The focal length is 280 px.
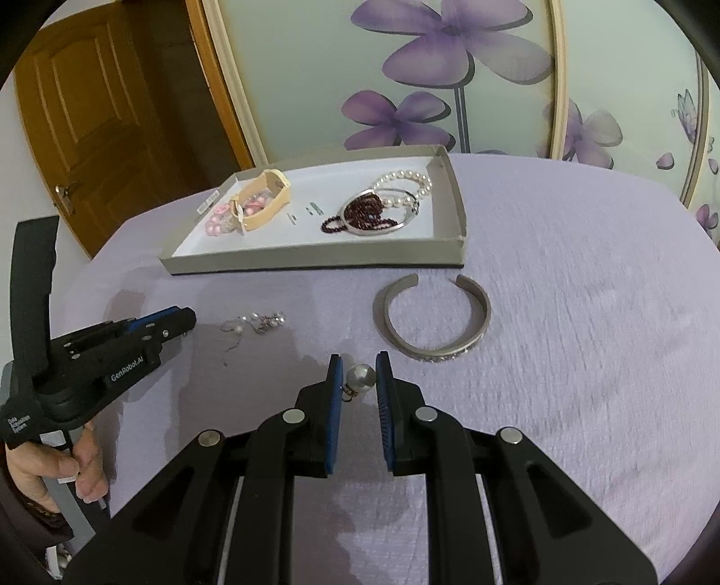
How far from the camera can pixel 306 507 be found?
4.13 inches

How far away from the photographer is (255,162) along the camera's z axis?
0.687 metres

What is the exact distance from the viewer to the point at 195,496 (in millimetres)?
42

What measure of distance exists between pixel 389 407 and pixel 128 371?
0.129m

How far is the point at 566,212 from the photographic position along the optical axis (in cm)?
21.4

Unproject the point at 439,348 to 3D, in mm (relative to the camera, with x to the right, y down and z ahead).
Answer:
(46, 32, 153)

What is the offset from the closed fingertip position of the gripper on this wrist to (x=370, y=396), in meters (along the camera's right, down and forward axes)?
(0.005, 0.019, 0.012)

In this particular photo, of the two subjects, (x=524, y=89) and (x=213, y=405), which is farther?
(x=524, y=89)

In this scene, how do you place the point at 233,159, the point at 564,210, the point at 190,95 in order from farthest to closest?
the point at 233,159 > the point at 190,95 > the point at 564,210

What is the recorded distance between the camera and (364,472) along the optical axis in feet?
0.376

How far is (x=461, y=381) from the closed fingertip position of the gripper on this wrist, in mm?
55

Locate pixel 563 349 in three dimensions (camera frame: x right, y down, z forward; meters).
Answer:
(0.124, 0.034, 0.133)

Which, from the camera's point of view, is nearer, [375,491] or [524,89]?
[375,491]

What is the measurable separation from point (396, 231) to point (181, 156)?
1.869 m

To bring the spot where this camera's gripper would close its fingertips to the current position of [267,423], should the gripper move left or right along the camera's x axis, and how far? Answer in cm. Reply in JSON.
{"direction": "left", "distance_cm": 2.8}

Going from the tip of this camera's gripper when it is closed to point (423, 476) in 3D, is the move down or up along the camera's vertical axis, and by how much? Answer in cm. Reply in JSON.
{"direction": "down", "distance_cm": 5.1}

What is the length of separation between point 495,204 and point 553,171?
14.6cm

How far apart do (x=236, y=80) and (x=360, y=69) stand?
317 mm

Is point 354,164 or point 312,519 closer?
point 312,519

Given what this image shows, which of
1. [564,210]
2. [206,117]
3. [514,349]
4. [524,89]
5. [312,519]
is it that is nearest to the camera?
[312,519]

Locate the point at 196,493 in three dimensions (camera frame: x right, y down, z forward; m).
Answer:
(-0.037, 0.046, 0.042)

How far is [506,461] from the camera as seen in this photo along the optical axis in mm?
54

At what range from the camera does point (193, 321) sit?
193 mm

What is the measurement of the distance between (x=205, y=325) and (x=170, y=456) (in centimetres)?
10.9

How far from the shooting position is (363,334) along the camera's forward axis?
16.9cm

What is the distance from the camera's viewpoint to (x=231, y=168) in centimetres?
203.3

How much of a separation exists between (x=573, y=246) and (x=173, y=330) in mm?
326
